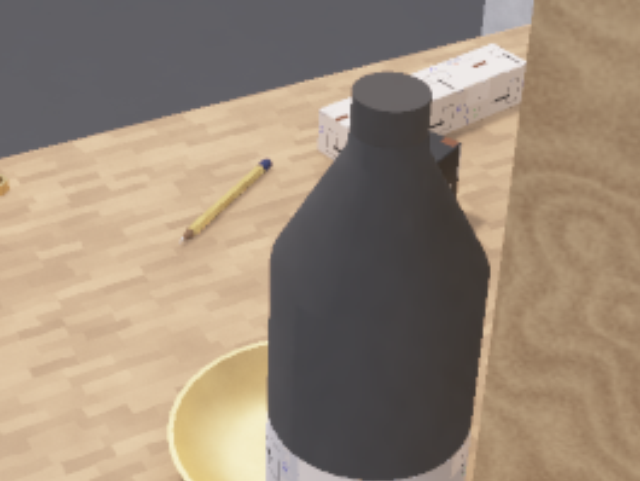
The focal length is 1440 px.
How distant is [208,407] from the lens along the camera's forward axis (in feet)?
2.71

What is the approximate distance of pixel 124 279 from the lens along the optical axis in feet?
3.10

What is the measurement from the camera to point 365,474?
58.6 cm

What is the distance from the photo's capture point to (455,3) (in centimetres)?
286.8

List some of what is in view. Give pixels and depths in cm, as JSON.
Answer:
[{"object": "bottle", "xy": [368, 416], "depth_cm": 56.8}]

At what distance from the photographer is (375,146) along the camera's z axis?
1.740 feet

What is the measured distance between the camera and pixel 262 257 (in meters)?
0.97

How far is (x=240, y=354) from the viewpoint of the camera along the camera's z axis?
0.84 m
